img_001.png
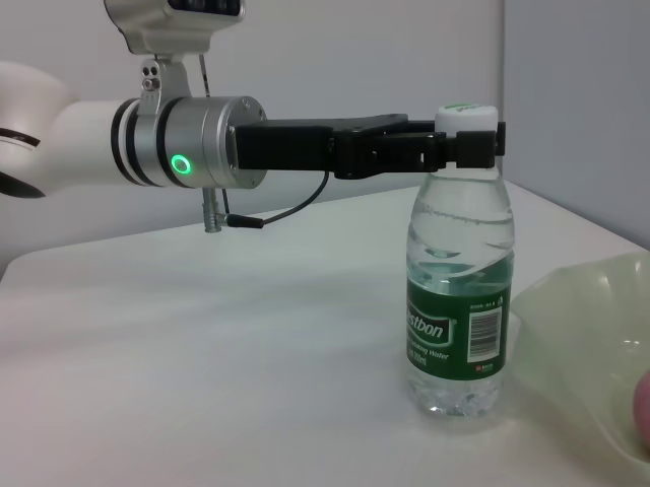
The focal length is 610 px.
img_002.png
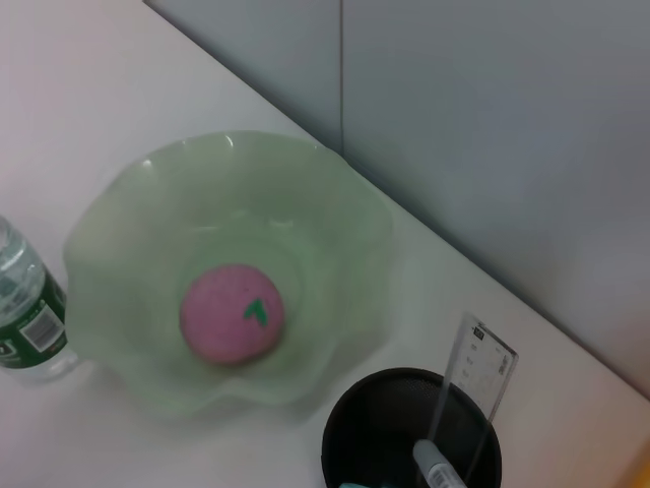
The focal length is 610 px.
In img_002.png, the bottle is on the left.
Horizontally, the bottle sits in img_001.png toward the right.
